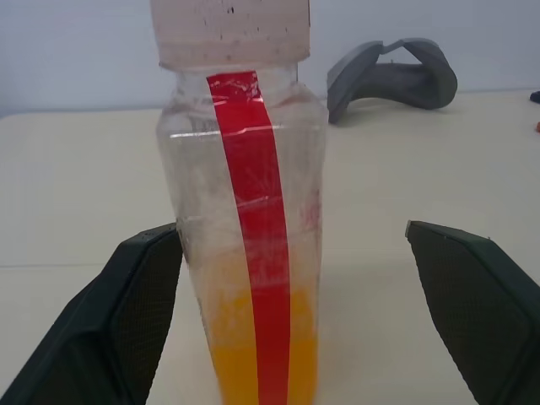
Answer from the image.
**Question:** How far away does the surface at (224, 89) sit from the point where this was shot? Tell me briefly.
**Answer:** Roughly 7.1 centimetres from the viewpoint.

**Question:** What's the camera depth reading for the surface at (461, 349)? Tell me briefly.
**Answer:** Somewhere near 7.3 centimetres.

**Question:** What's the camera depth reading for the surface at (532, 129)? Tell me briefly.
**Answer:** Roughly 37.9 centimetres from the viewpoint.

